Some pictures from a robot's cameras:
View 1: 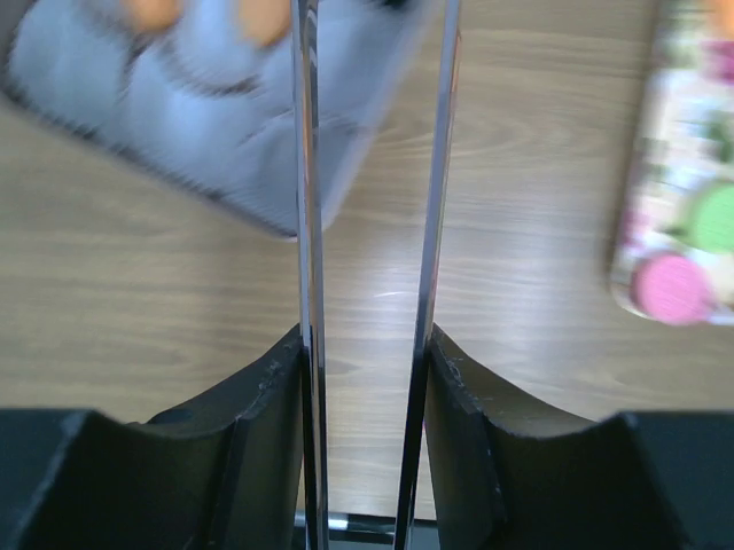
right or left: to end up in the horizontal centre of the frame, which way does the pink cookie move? left
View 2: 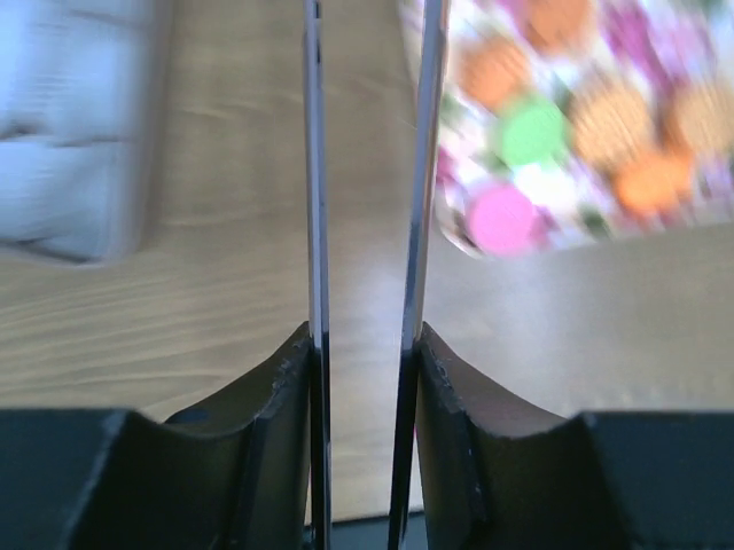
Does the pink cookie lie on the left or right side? right
